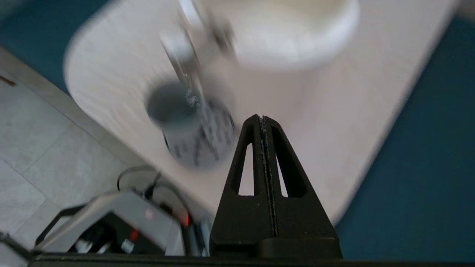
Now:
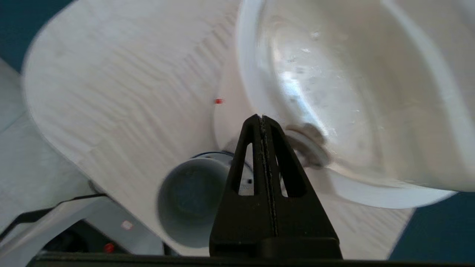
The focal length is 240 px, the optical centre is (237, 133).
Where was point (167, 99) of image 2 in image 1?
[166, 73]
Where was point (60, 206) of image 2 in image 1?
[92, 202]
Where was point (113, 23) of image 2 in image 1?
[126, 27]
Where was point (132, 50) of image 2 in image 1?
[140, 43]
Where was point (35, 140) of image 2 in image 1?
[73, 154]
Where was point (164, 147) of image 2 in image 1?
hidden
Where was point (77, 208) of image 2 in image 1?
[106, 202]
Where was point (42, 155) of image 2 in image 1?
[78, 166]
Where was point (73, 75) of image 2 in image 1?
[99, 64]
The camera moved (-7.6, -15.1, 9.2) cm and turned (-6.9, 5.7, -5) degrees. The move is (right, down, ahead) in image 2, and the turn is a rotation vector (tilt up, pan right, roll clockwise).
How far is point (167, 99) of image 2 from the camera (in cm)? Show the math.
Match in image 1: (166, 73)
Lens distortion: small
With the camera's turn undone = (166, 73) rotated by (6.9, -5.7, 5) degrees = (143, 31)
Parallax in y = 31 - 99 = -68 px
Pixels from centre = 31 - 133 = -102 px
Depth = (focal length * move down - pixels from centre * move ahead) / parallax = (240 * (-15.1) - (-102) * 9.2) / (-68) = (-3624 - (-938.4)) / (-68) = -2685.6 / (-68) = 39.5 cm
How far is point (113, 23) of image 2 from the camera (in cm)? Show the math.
Match in image 1: (126, 27)
Lens distortion: small
With the camera's turn undone = (126, 27) rotated by (6.9, -5.7, 5) degrees = (99, -29)
Parallax in y = -29 - 23 = -52 px
Pixels from centre = -29 - 133 = -162 px
Depth = (focal length * move down - pixels from centre * move ahead) / parallax = (240 * (-15.1) - (-162) * 9.2) / (-52) = (-3624 - (-1490.4)) / (-52) = -2133.6 / (-52) = 41.0 cm
